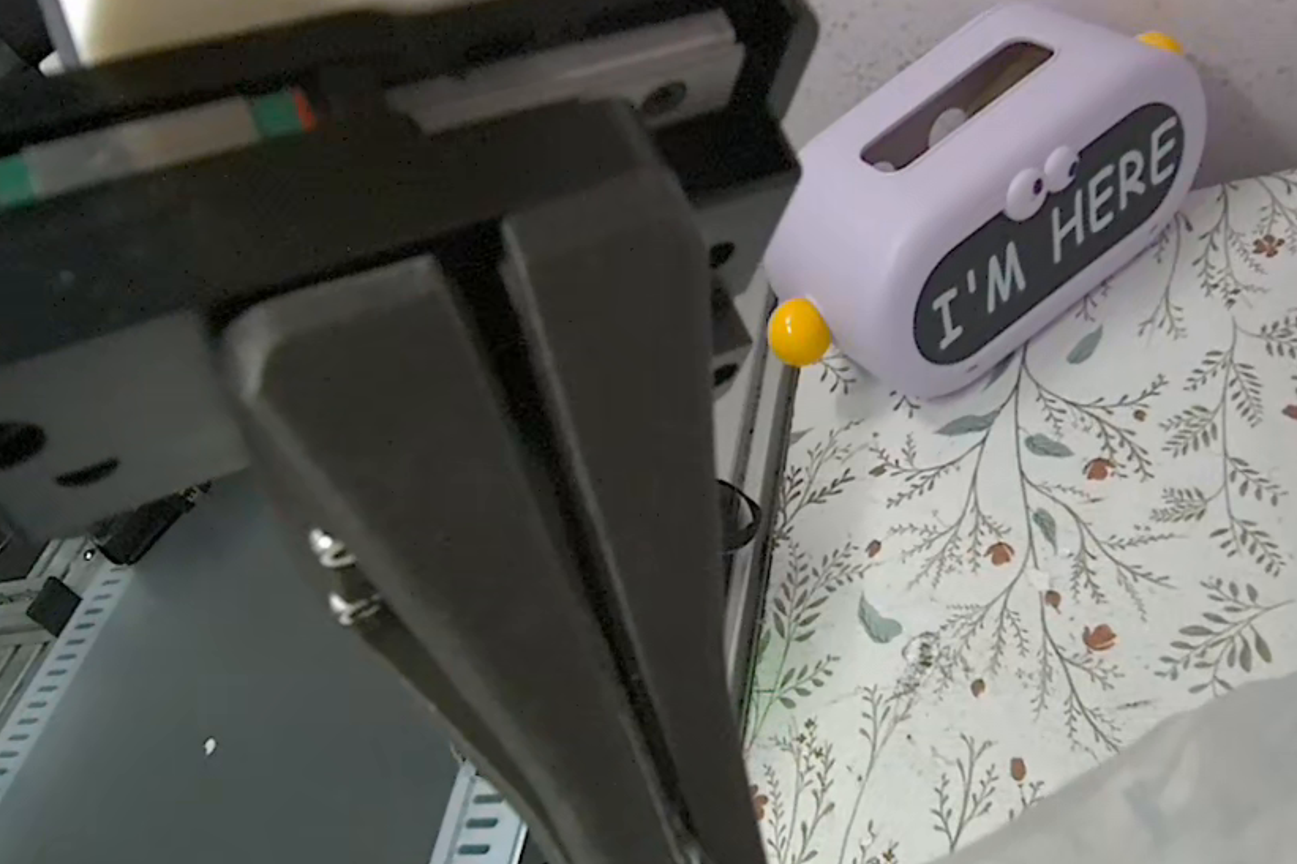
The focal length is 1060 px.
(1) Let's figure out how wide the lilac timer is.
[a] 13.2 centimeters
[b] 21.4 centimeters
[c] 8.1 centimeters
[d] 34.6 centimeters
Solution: [a]
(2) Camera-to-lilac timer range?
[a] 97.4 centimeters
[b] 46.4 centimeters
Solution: [b]
